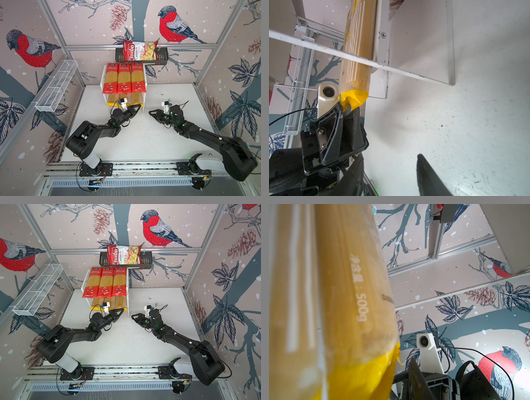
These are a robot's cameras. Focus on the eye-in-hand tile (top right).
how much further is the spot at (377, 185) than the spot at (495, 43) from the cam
I'd say 26.6 cm.
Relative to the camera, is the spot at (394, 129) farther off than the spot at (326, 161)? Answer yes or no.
Yes
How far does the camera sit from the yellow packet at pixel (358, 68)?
I'd say 14.1 cm.
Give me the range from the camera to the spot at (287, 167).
Maybe 17.8 cm.
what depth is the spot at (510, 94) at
The depth is 16.0 cm.
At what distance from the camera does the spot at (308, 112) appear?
Approximately 57.2 cm.
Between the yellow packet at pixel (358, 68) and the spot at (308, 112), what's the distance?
63.7 cm
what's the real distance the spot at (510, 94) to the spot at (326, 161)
26.3 cm or so.
